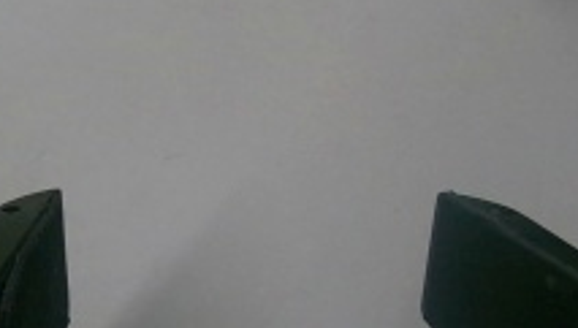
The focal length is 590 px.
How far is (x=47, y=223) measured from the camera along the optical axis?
8.6 cm

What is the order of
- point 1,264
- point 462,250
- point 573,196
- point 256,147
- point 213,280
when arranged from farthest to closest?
1. point 573,196
2. point 256,147
3. point 213,280
4. point 462,250
5. point 1,264

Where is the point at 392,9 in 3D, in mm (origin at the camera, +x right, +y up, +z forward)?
(35, 55, 229)

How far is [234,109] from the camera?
17.9 cm

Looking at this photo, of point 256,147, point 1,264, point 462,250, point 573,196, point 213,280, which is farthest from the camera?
point 573,196

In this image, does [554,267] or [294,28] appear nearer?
[554,267]

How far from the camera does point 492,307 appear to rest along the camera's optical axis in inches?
3.54

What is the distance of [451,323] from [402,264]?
0.066 meters

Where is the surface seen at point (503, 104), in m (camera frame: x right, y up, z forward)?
(0.070, 0.019, 0.216)

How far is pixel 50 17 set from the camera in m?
0.179

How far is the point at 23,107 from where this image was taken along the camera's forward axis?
0.516 ft

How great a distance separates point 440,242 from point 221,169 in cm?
7.5

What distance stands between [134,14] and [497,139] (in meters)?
0.124

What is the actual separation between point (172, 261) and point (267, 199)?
1.32 inches

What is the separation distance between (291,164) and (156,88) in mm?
46

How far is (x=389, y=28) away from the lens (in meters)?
0.222

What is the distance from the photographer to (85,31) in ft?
0.589

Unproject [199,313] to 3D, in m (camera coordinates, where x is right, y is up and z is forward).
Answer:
(-0.022, -0.036, 0.140)

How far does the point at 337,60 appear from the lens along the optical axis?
0.204 metres

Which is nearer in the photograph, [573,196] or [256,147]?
[256,147]

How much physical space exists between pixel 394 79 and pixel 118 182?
0.331 ft

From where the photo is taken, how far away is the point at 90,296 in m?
0.133

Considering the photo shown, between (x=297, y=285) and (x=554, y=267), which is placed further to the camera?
(x=297, y=285)
